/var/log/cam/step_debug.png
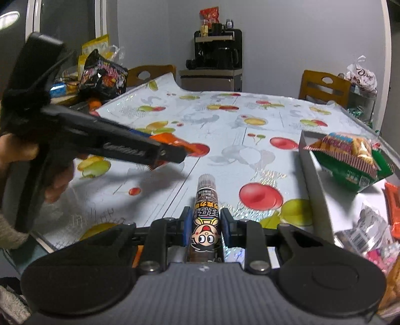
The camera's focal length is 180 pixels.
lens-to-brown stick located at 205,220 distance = 0.12 m.
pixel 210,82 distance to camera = 1.19 m.
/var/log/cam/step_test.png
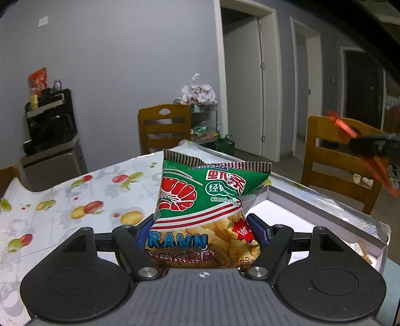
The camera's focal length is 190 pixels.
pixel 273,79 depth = 2.09 m.
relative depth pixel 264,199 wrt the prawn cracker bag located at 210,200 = 0.29 m.
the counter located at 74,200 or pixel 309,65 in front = The counter located at 74,200.
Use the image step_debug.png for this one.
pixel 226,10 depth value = 1.16 m.
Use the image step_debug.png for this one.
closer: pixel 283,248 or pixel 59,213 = Pixel 283,248.
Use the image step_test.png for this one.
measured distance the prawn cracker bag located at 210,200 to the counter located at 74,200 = 0.53 m.
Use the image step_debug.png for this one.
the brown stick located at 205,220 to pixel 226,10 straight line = 1.73 m.
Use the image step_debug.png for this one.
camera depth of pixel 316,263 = 0.05 m.
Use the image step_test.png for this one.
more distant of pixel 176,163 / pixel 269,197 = Pixel 269,197.
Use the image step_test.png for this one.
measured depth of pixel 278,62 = 1.93 m.
